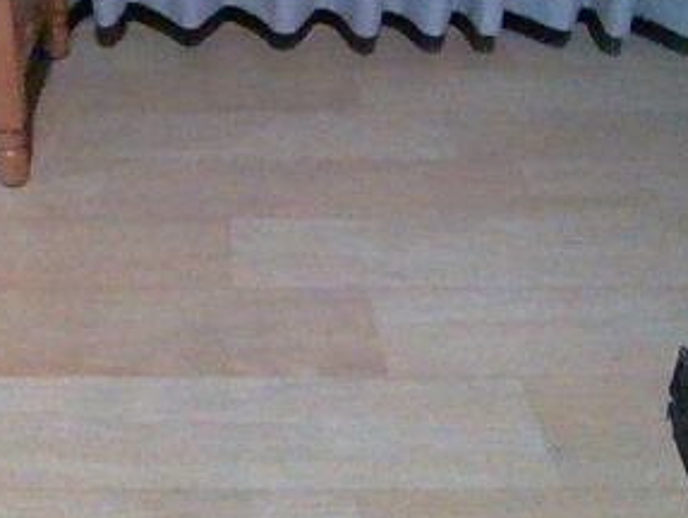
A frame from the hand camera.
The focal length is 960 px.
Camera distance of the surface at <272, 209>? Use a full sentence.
In camera coordinates, the surface at <272, 209> has a depth of 1098 millimeters.
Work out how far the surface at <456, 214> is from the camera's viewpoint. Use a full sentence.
The surface at <456, 214> has a depth from the camera of 1122 millimeters.
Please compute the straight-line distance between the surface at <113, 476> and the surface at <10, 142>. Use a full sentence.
The 3D distance between the surface at <113, 476> and the surface at <10, 142> comes to 432 millimeters.
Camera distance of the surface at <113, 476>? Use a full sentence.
Judging by eye, the surface at <113, 476> is 773 millimeters from the camera.
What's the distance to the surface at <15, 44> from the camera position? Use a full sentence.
From the lens, the surface at <15, 44> is about 952 millimeters away.
